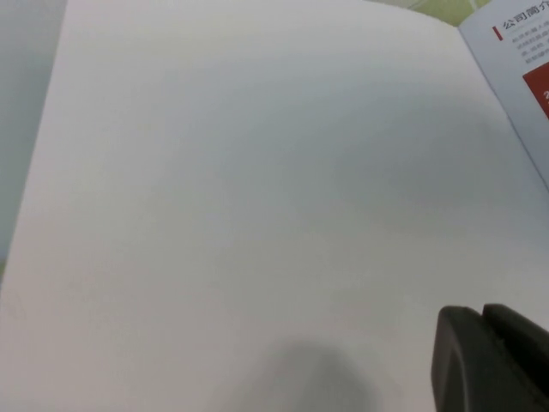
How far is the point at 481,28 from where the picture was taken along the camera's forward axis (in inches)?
13.19

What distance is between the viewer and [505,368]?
83 mm

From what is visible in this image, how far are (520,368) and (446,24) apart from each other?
31.3 centimetres

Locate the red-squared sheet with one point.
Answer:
(527, 77)

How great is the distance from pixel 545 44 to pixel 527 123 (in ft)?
0.169

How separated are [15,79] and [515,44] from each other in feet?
0.964

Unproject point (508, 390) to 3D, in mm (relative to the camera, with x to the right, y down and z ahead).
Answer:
(35, 26, 77)

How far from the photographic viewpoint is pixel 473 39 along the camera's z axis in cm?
33.5

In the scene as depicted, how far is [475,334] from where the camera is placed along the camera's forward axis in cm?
9.5

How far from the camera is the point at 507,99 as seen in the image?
0.308 m

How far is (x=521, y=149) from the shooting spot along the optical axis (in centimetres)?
29.4

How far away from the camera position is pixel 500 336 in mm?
95

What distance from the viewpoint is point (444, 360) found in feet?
0.347

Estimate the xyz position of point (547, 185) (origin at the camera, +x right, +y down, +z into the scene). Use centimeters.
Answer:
(14.8, -1.5, 28.0)
